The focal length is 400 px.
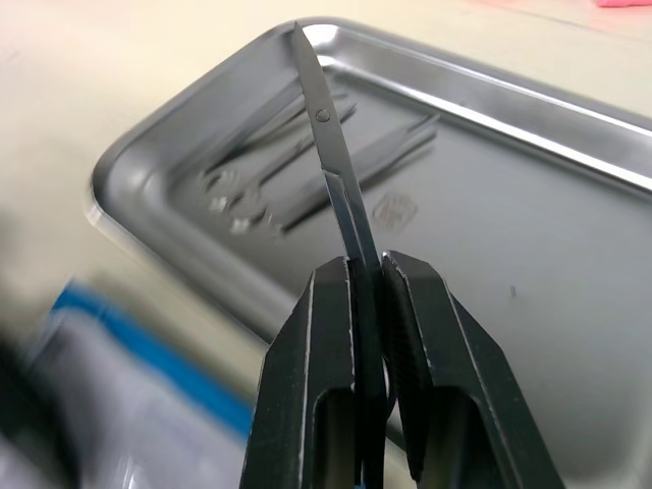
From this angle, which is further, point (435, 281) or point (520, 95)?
point (520, 95)

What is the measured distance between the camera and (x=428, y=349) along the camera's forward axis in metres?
0.062

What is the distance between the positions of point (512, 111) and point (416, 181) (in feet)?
0.222

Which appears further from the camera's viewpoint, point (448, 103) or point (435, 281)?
point (448, 103)

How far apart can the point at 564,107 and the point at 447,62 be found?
0.066 m

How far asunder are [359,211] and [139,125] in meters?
0.164

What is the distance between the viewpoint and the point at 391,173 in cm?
20.9

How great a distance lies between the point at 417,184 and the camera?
20.5 centimetres

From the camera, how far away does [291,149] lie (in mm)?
234

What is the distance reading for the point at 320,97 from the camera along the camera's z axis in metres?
0.116

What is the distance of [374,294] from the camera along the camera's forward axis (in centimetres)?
8.5

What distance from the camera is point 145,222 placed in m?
0.208

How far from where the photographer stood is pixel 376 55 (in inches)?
9.73

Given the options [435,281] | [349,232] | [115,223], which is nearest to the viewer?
[435,281]

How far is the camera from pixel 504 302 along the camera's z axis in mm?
166

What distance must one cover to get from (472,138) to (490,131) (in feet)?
0.040

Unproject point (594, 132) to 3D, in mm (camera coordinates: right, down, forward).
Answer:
(132, -54, 194)

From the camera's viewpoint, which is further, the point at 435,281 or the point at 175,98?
the point at 175,98

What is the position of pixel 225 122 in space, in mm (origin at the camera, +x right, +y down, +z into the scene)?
(-59, -69, 231)

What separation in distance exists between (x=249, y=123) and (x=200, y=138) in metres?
0.030

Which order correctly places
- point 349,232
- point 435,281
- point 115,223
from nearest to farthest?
point 435,281 → point 349,232 → point 115,223

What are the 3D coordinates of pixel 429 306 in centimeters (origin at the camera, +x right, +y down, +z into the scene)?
(1.8, 1.1, 7.0)

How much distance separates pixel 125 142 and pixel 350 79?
143mm
